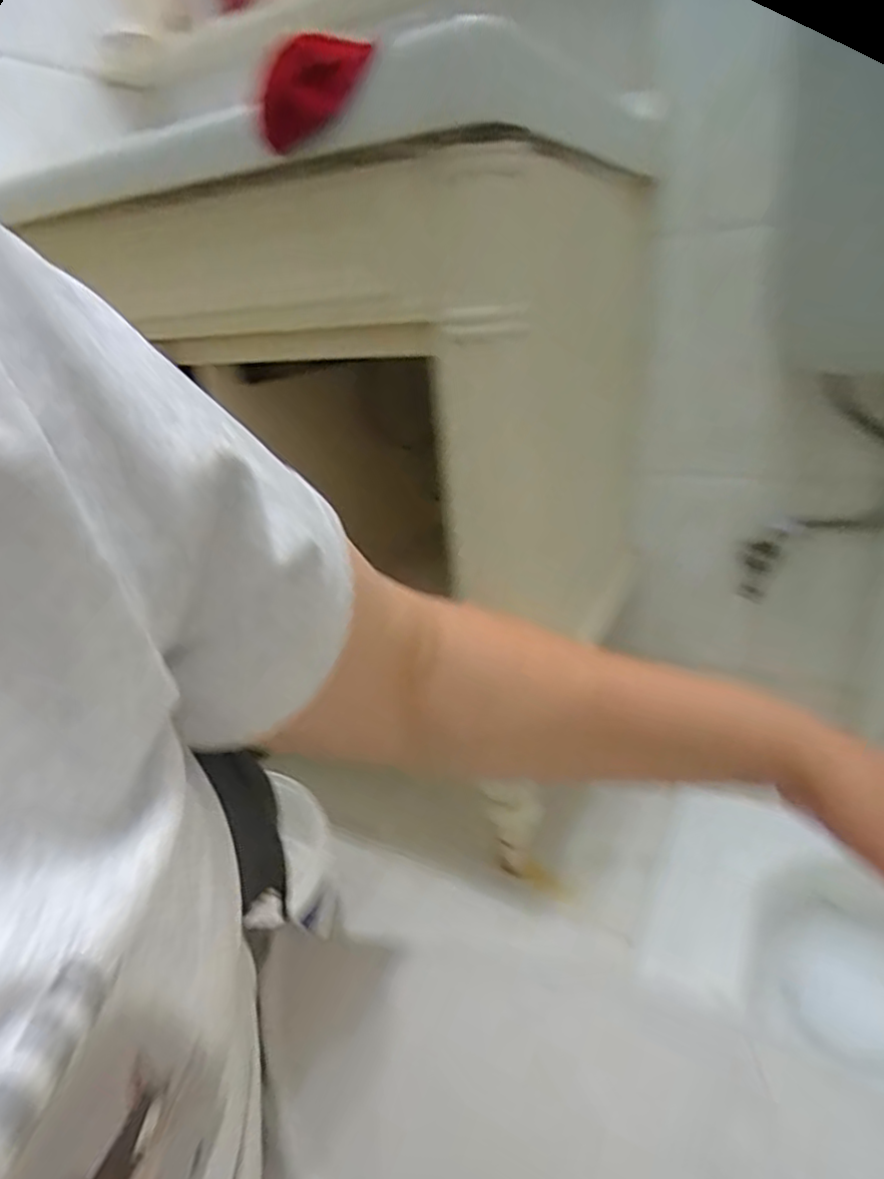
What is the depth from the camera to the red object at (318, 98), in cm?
43.0
